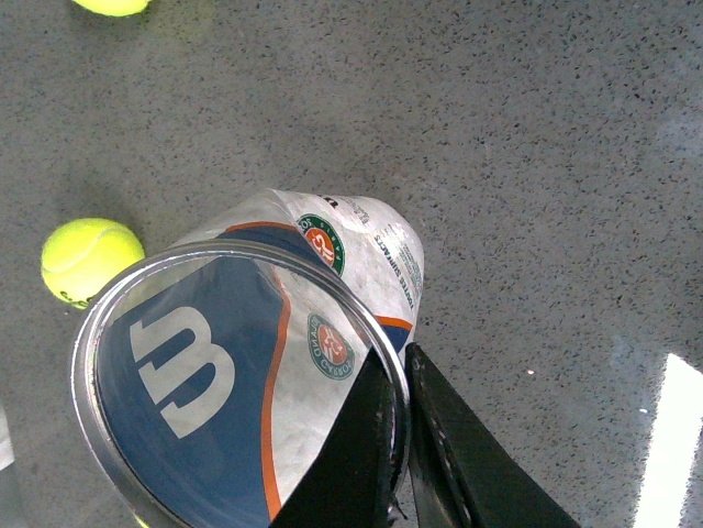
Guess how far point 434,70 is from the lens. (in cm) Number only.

26.6

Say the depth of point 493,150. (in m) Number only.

0.268

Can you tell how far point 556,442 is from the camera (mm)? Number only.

297

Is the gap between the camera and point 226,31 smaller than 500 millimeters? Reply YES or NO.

YES

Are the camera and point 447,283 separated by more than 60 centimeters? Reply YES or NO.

NO

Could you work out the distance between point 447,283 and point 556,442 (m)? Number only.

0.134

